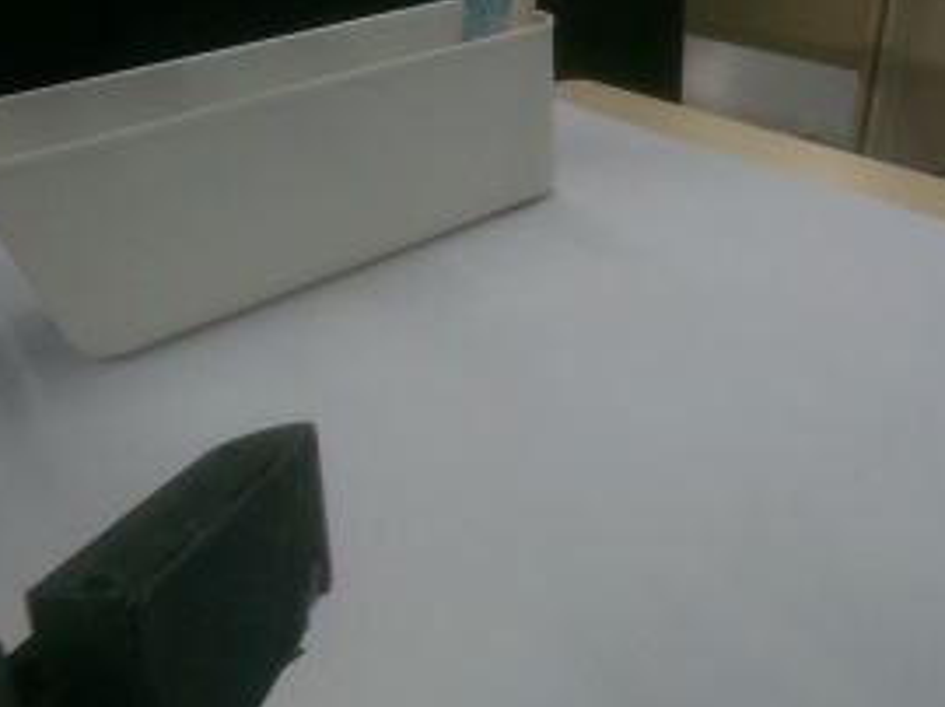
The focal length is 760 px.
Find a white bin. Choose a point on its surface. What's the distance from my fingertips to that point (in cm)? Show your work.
Where the fingertips would meet: at (646, 464), depth ≈ 11.2 cm
White bin: at (194, 183), depth ≈ 31.8 cm
Forward = object depth − fingertip depth = 31.8 − 11.2 = 20.6 cm
Right of the fingertips ≈ -17.4 cm
Down from the fingertips ≈ -10.3 cm
Total distance = √(forward² + right² + down²) = √(20.6² + (-17.4)² + (-10.3)²) = 28.9 cm
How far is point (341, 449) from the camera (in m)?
0.28
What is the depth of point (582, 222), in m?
0.42
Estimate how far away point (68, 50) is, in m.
0.68
